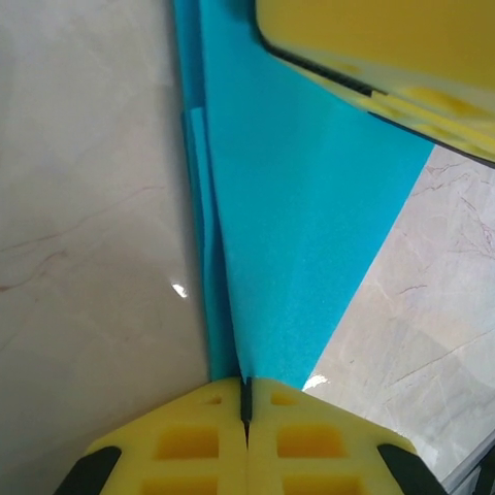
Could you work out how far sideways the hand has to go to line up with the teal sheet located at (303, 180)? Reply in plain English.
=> For the fingers to line up with the teal sheet, the hand should shift 0.012 m right.
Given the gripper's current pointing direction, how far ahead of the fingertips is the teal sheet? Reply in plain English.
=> Measured along the approach axis, the fingertips are short of the teal sheet by 0.017 m.
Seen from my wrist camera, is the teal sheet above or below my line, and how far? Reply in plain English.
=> The end-effector-frame vertical offset from the gripper line to the teal sheet comes out to 0.047 m up.
